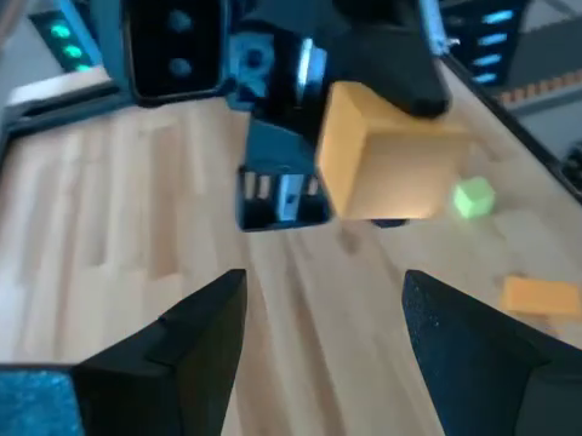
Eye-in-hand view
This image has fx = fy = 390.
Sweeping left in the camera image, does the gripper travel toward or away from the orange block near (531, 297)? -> away from
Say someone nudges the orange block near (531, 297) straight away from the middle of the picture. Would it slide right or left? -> right
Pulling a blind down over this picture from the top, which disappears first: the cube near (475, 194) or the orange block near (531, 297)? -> the cube
